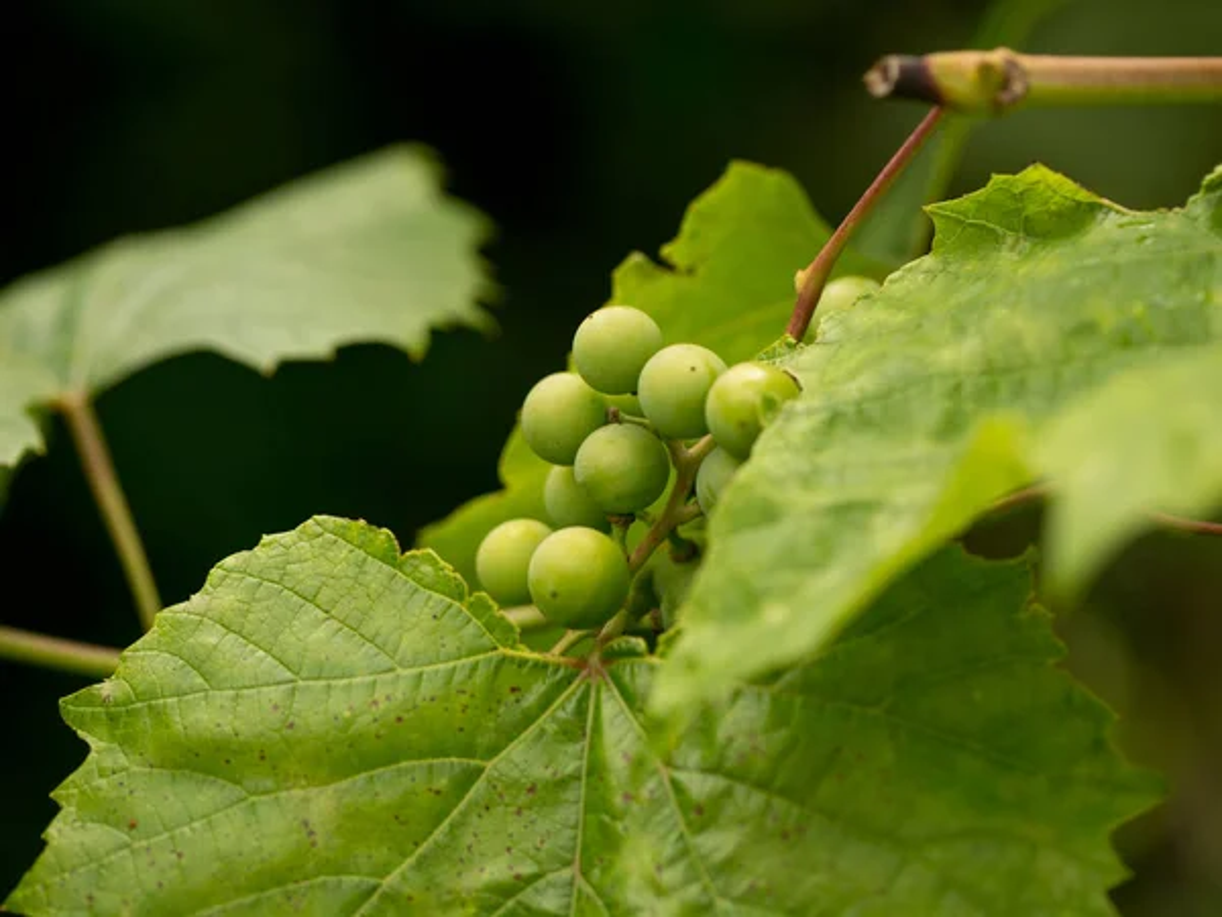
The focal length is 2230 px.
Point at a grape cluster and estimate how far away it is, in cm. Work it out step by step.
Pixel: (624, 461)
Edge pixels: (518, 604), (705, 351)
Size in the image = √((705 - 518)² + (604 - 351)²) = 315 px
Real size ≈ 3.2 cm
Depth = focal length · real size / size in the image = 2230 · 3.2 / 315 = 22.7 cm
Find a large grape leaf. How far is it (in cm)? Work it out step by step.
Pixel: (689, 306)
Edge pixels: (440, 551), (803, 196)
Size in the image = √((803 - 440)² + (551 - 196)²) = 508 px
Real size ≈ 6.4 cm
Depth = focal length · real size / size in the image = 2230 · 6.4 / 508 = 28.1 cm
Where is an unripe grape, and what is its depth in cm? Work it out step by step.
Pixel: (579, 577)
Edge pixels: (554, 532), (601, 622)
Size in the image = √((601 - 554)² + (622 - 532)²) = 102 px
Real size ≈ 1.0 cm
Depth = focal length · real size / size in the image = 2230 · 1.0 / 102 = 21.9 cm
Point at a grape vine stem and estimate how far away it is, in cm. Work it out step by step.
Pixel: (110, 502)
Edge pixels: (70, 392), (151, 626)
Size in the image = √((151 - 70)² + (626 - 392)²) = 248 px
Real size ≈ 3.6 cm
Depth = focal length · real size / size in the image = 2230 · 3.6 / 248 = 32.4 cm
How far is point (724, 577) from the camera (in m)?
0.182
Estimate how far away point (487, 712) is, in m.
0.222
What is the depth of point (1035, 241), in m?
0.216
